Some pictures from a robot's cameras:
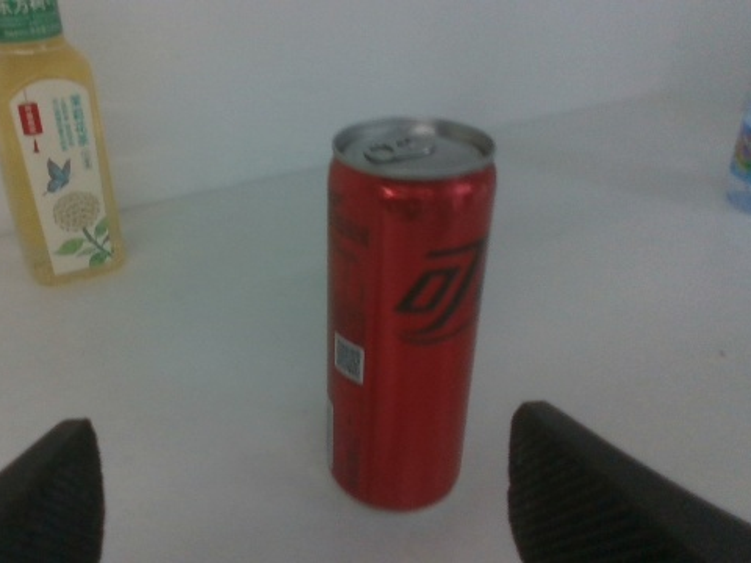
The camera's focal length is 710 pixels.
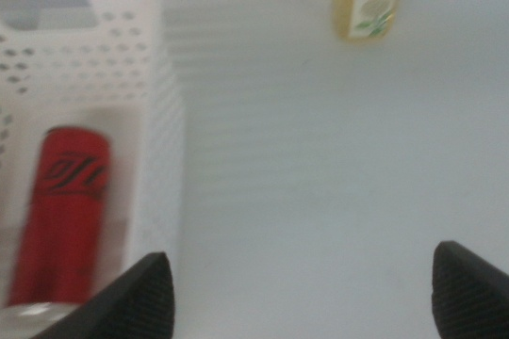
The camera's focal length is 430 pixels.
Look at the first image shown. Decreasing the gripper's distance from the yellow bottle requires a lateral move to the left.
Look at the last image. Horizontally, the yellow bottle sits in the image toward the right.
